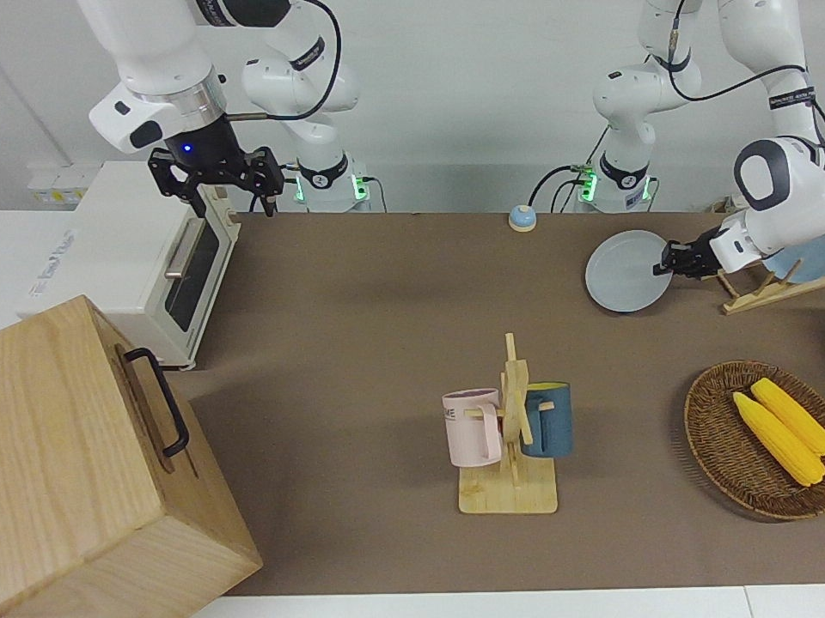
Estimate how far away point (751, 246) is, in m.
0.881
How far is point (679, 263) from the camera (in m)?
1.023
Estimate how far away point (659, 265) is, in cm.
106.3
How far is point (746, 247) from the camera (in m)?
0.884
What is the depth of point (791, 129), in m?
0.896
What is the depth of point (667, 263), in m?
1.022
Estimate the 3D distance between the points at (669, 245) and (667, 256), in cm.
2.0
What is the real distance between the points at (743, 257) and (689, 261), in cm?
12.3
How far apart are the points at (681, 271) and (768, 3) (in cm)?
46.6
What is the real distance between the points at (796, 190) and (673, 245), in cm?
22.7
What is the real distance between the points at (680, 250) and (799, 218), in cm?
21.5
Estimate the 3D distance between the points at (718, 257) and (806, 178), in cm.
17.0
